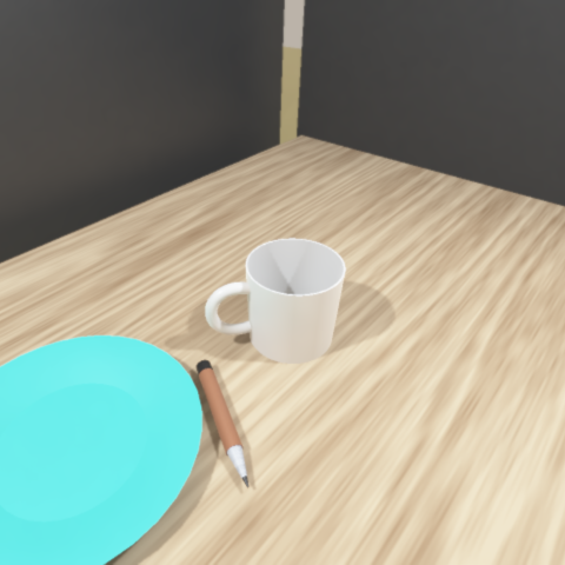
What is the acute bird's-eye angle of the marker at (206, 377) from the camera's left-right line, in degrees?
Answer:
66 deg
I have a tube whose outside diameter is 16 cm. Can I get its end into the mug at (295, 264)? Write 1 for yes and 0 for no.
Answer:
0
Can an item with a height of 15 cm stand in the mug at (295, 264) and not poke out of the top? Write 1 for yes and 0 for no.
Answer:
0
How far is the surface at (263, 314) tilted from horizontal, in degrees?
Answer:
88 deg
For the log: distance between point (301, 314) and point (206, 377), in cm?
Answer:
9 cm
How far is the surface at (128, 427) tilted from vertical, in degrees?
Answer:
90 deg
